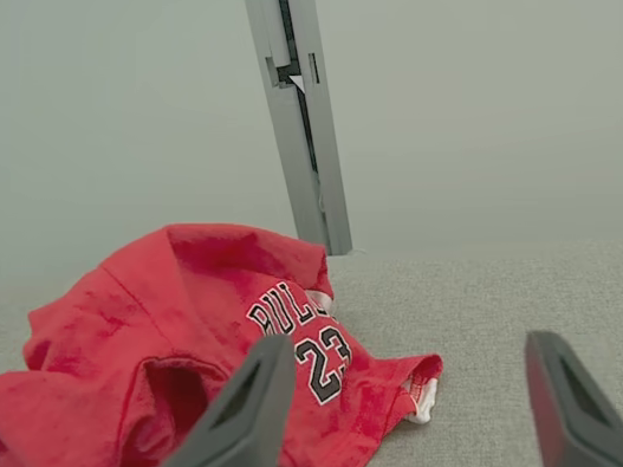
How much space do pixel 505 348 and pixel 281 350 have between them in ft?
0.864

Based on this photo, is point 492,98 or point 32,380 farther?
point 492,98

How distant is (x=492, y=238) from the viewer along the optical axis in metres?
0.773

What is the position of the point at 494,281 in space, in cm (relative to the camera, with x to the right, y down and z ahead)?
(13.5, 3.5, 41.6)

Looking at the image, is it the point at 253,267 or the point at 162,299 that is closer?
the point at 162,299

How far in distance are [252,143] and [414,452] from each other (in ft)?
1.930

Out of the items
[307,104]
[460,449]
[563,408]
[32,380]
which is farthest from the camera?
[307,104]

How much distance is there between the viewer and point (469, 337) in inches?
13.66

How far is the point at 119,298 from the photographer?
23.9cm

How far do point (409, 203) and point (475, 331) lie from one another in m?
0.442

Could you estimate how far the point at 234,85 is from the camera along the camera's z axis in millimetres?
774

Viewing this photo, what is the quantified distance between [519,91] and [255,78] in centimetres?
32.2

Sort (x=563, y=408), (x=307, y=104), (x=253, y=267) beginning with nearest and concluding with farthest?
(x=563, y=408), (x=253, y=267), (x=307, y=104)

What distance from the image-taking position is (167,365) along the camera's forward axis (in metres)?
0.214

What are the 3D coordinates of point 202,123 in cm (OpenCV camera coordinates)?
(-13.7, -14.0, 80.3)

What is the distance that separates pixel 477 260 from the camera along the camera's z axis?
0.458 m

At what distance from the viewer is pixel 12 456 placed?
21.8 centimetres

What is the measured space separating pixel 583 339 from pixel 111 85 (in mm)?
685

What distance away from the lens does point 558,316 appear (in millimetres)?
354

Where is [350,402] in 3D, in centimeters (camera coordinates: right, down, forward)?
(2.0, 8.6, 28.9)

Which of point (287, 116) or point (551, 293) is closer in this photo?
point (551, 293)

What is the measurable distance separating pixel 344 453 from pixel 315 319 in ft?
0.227

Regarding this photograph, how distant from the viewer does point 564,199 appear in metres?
0.732
